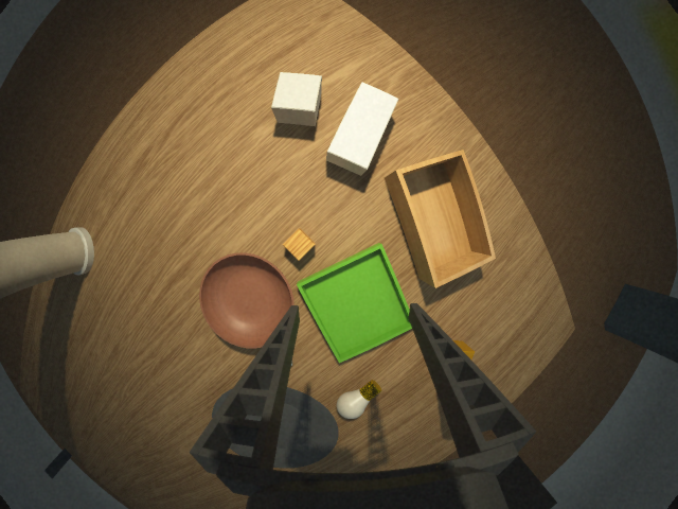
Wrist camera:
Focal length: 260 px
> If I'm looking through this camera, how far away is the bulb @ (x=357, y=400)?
0.354 m
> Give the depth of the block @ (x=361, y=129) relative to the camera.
0.294 m
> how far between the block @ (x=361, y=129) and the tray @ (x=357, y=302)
0.236 m
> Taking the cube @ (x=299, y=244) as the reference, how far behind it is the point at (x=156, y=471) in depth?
0.073 m
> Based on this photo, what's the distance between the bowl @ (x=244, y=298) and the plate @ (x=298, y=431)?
0.269 m
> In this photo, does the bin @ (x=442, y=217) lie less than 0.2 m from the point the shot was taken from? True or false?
False
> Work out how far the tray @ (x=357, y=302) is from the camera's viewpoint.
0.368 m
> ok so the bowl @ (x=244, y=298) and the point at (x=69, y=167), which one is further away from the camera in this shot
The point at (x=69, y=167)
